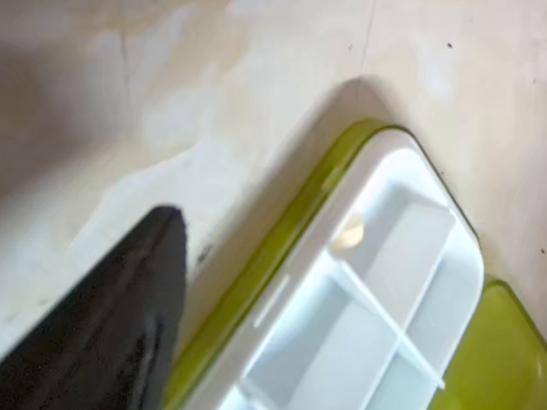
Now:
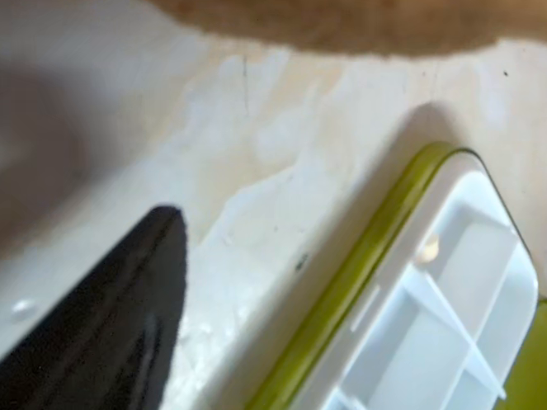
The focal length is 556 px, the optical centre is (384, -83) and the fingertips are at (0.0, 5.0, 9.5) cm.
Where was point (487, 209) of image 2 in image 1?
[423, 188]
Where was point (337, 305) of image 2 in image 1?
[243, 299]
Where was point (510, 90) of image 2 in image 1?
[455, 61]
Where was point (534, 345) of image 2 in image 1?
[482, 330]
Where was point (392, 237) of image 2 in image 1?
[306, 223]
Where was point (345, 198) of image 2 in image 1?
[256, 184]
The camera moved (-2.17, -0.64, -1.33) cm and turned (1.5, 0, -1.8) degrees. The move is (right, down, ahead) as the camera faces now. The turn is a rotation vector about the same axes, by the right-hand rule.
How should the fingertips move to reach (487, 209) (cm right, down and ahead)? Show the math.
Match in image 1: (423, 188)
Lens distortion: small
Corrected for the turn = (423, 188) rotated by (-1.5, 0, 1.8) degrees = (415, 207)
Disparity in x = 415 − 487 = -72 px
Pixels from centre = 415 − 384 = 31 px
Depth = (focal length × move right − pixels from centre × move ahead) / disparity = (556 × (-2.17) − 31 × (-1.33)) / (-72) = (-1206.52 − (-41.23)) / (-72) = -1165.29 / (-72) = 16.2 cm
Right of the camera ≈ 3.0 cm
Down from the camera ≈ 8.0 cm
Offset = (right, down, depth) − fingertips = (3.0, 8.0, 16.2) − (0.0, 5.0, 9.5) = (3.0, 3.0, 6.7) cm
Would the fingertips close on that exact spot? no
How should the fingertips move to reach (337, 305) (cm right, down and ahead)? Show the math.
Match in image 1: (243, 299)
Lens distortion: small
Corrected for the turn = (243, 299) rotated by (-1.5, 0, 1.8) degrees = (228, 316)
Disparity in x = 228 − 337 = -109 px
Pixels from centre = 228 − 384 = -156 px
Depth = (focal length × move right − pixels from centre × move ahead) / disparity = (556 × (-2.17) − (-156) × (-1.33)) / (-109) = (-1206.52 − 207.48) / (-109) = -1414 / (-109) = 13.0 cm
Right of the camera ≈ -1.1 cm
Down from the camera ≈ 8.5 cm
Offset = (right, down, depth) − fingertips = (-1.1, 8.5, 13.0) − (0.0, 5.0, 9.5) = (-1.1, 3.5, 3.5) cm
Would the fingertips close on that exact spot? no
